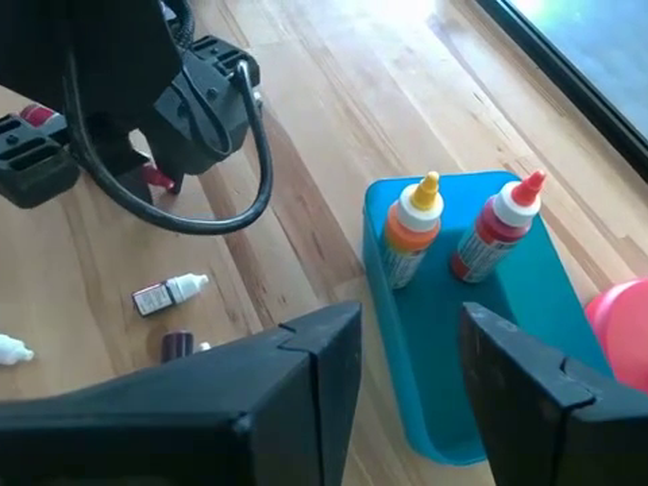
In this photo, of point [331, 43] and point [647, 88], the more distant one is point [647, 88].
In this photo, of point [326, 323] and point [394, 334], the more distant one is point [394, 334].
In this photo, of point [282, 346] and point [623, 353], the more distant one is point [623, 353].
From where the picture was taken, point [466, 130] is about 43.2cm away.
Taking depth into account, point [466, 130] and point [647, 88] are 211.3cm apart.
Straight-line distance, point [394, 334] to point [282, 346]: 20.5cm.
